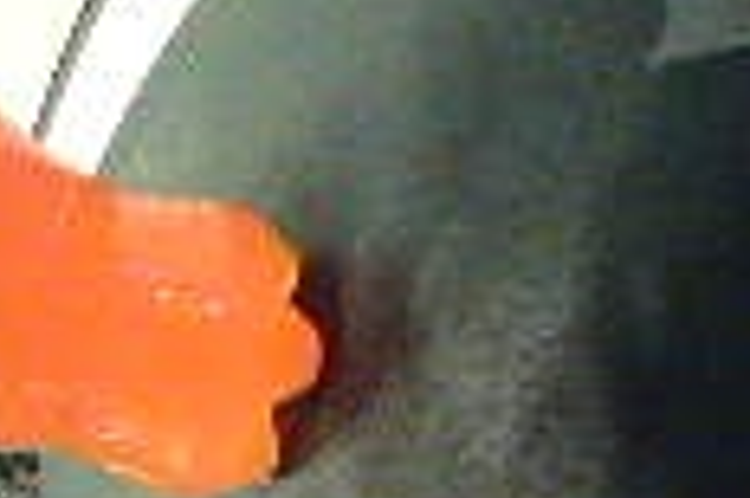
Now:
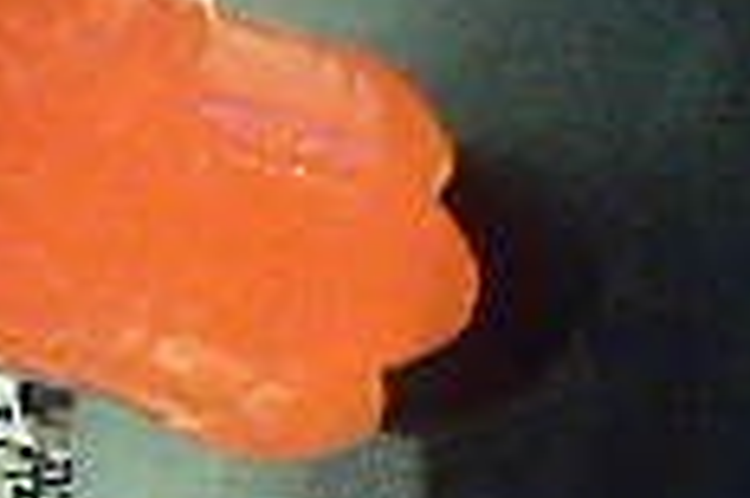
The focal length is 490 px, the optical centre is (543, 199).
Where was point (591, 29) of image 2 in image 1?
[366, 178]
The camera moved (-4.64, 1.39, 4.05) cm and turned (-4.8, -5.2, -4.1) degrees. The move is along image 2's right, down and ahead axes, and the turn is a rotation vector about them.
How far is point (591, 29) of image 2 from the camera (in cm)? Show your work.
Match in image 1: (366, 178)
Lens distortion: small
Corrected for the turn = (366, 178) rotated by (4.8, 5.2, 4.1) degrees = (417, 127)
Disparity in x = 417 - 591 = -174 px
Pixels from centre = 417 - 543 = -126 px
Depth = (focal length * move right - pixels from centre * move ahead) / disparity = (490 * (-4.64) - (-126) * 4.05) / (-174) = (-2273.6 - (-510.3)) / (-174) = -1763.3 / (-174) = 10.1 cm
